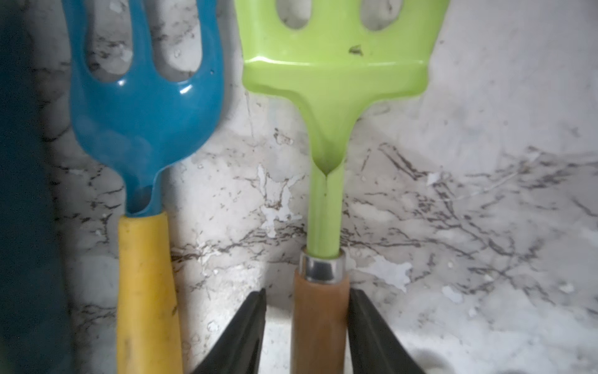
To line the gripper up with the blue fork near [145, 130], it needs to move seven centimetres left.
